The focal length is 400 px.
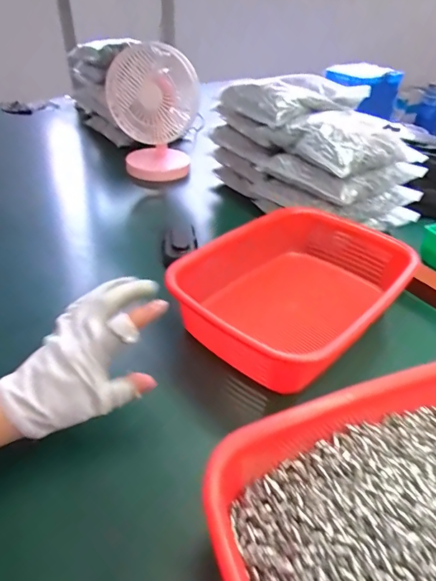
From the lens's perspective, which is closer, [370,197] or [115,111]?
[370,197]

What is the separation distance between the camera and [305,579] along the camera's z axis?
0.24m

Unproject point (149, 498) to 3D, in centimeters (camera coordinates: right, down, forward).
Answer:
(-6.7, 20.3, 39.2)

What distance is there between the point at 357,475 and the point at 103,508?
0.24 m

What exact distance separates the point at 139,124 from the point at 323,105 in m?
0.40

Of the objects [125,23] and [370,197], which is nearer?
[370,197]

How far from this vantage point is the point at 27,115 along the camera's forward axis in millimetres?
1314

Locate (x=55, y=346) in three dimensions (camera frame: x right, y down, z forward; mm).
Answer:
(-136, 47, 335)

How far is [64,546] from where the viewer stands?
1.184ft

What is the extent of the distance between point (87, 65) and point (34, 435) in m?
1.10

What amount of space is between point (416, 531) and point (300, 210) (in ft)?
1.36

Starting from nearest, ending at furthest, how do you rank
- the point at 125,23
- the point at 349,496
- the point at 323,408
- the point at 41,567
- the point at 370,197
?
1. the point at 349,496
2. the point at 323,408
3. the point at 41,567
4. the point at 370,197
5. the point at 125,23

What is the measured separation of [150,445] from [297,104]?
51.6 cm

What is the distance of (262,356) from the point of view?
0.40 m

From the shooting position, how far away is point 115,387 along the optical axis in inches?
13.42

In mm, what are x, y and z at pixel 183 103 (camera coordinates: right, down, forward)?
(-71, -390, 838)

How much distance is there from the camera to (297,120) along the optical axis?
2.057 feet

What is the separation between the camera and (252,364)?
40.6 cm

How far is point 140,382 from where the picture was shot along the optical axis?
356 mm

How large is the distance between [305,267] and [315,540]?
32.9 cm

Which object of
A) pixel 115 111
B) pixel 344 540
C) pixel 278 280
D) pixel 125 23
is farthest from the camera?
pixel 125 23

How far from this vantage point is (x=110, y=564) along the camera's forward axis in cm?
37.1

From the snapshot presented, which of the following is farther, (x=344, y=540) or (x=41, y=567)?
(x=41, y=567)
